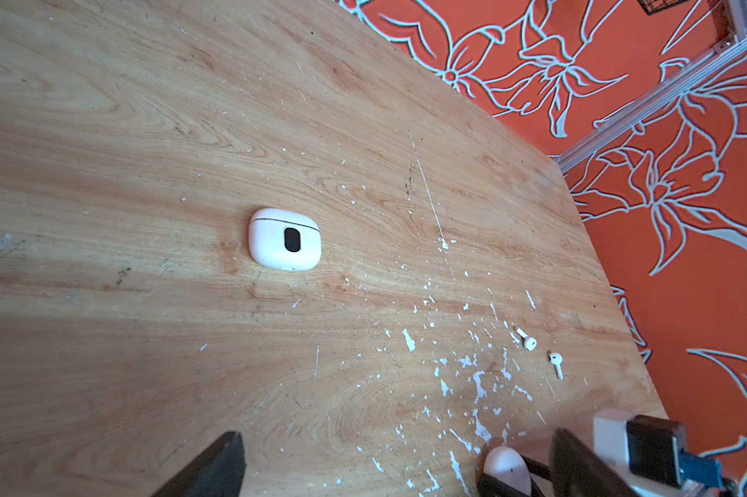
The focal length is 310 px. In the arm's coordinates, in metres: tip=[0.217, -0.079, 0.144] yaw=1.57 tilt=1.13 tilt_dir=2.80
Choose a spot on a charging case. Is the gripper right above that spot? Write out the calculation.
Charging case: pixel (283, 235)
Spot straight below the gripper: (259, 462)
Error right in the picture ~ -0.018 m, after correcting for the viewing angle (in raw pixels, the point is right of the landing spot)
Error up in the picture ~ 0.136 m
Picture right, in the arm's axes = (cos(yaw), sin(yaw)) = (cos(1.57), sin(1.57)) = (0.001, 1.000)
Picture up, in the arm's axes = (-sin(yaw), cos(yaw)) = (-1.000, 0.001)
Move = error right * picture right + error up * picture up = -0.018 * (0.001, 1.000) + 0.136 * (-1.000, 0.001) = (-0.136, -0.018) m
Target = tip + move = (0.217, -0.079) + (-0.136, -0.018) = (0.081, -0.097) m
Distance to move = sqrt((-0.136)**2 + (-0.018)**2) = 0.137 m
Lined up (within 0.02 m)? 0.137 >= 0.02, so no
